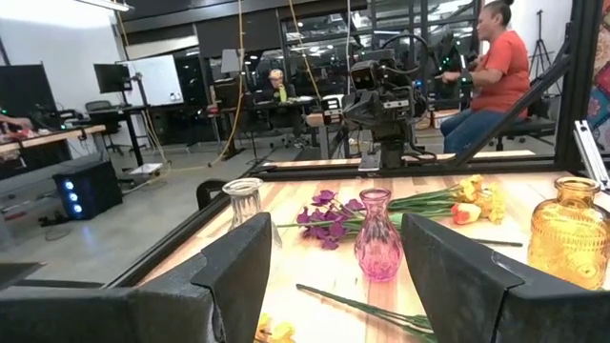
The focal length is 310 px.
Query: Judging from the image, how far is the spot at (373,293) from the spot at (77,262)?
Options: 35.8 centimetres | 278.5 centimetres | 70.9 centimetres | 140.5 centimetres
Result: 278.5 centimetres
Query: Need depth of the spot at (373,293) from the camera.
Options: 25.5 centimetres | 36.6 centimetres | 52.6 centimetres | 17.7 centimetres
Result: 36.6 centimetres
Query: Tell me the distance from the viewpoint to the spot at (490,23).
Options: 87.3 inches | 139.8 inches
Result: 87.3 inches
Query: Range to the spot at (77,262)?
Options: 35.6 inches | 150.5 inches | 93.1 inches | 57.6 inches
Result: 93.1 inches
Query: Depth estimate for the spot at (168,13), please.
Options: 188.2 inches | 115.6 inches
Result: 188.2 inches
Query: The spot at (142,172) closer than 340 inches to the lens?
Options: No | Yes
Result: Yes
